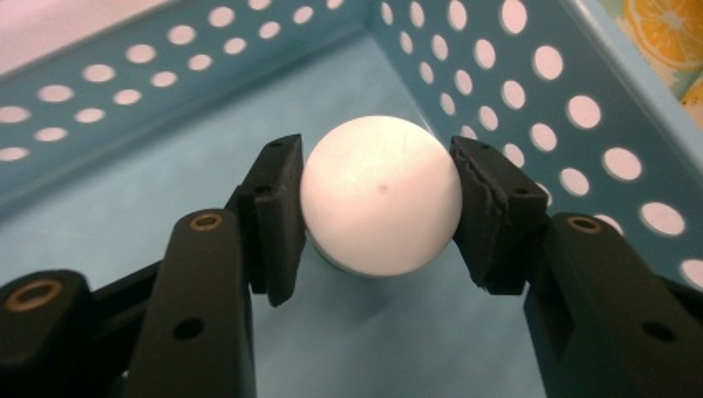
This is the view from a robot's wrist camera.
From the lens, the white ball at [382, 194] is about 3.1 inches away.
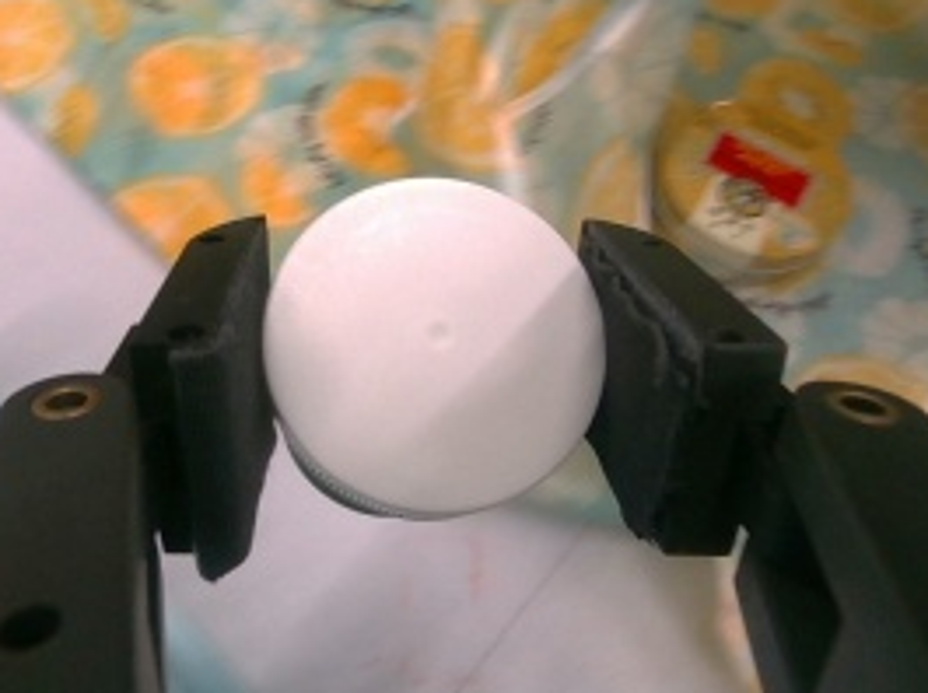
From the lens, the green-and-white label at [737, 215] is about 10.5 inches away.
